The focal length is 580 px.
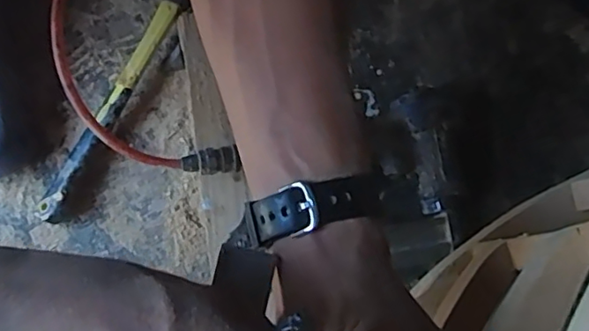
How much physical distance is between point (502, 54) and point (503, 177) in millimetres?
127

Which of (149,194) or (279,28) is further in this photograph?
(149,194)

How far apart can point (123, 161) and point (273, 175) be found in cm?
31.7

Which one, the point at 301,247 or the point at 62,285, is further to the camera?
the point at 301,247

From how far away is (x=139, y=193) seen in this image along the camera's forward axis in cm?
54.8

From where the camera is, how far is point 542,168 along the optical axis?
0.574m

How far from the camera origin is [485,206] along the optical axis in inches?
21.58

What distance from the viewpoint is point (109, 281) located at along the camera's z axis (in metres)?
0.190

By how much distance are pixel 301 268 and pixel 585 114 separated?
443 millimetres

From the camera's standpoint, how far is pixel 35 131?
53.2 cm

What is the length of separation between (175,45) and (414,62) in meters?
0.240

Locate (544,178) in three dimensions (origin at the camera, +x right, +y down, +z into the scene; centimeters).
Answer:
(24.5, 1.3, 57.2)

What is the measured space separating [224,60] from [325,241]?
105 millimetres

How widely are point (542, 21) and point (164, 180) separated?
410 mm

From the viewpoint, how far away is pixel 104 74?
0.568 m

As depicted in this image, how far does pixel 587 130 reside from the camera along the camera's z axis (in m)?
0.583

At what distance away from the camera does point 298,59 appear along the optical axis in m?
0.279

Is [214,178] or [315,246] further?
[214,178]

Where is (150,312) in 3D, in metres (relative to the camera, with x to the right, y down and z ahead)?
(-0.045, 0.045, 0.180)

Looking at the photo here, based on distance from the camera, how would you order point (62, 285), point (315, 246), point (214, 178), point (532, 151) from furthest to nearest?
point (532, 151) > point (214, 178) > point (315, 246) > point (62, 285)

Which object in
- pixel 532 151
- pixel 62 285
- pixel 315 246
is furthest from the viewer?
pixel 532 151

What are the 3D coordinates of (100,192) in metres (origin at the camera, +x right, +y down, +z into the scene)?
(-0.181, 0.025, 0.543)

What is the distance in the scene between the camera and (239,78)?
287mm
